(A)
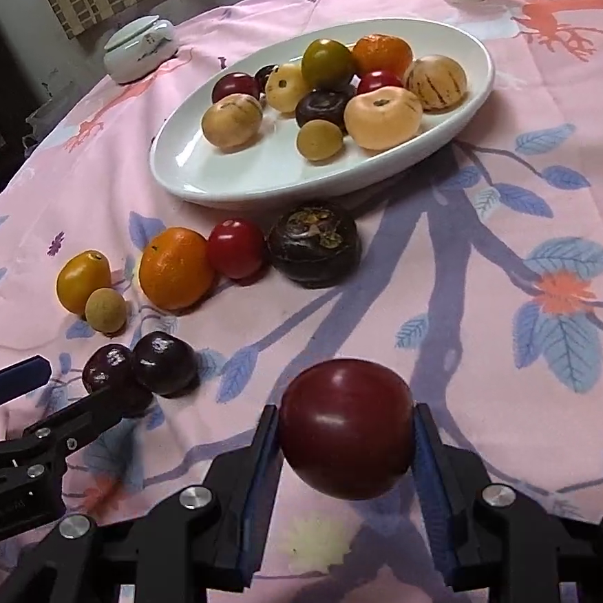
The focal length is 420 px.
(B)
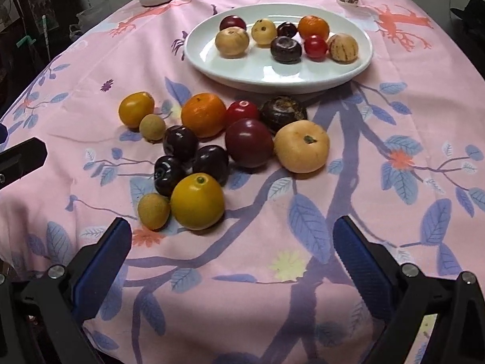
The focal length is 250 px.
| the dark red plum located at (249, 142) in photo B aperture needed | 1.5 inches |
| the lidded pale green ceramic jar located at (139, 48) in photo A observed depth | 20.6 inches |
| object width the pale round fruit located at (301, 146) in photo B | 1.8 inches |
